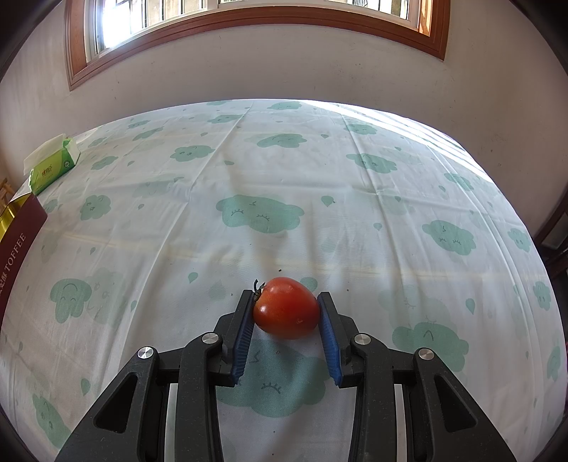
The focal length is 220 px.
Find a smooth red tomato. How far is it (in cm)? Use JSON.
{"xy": [287, 310], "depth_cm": 9.9}
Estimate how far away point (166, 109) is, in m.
0.42
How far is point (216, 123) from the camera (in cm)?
32.3
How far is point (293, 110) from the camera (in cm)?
36.6
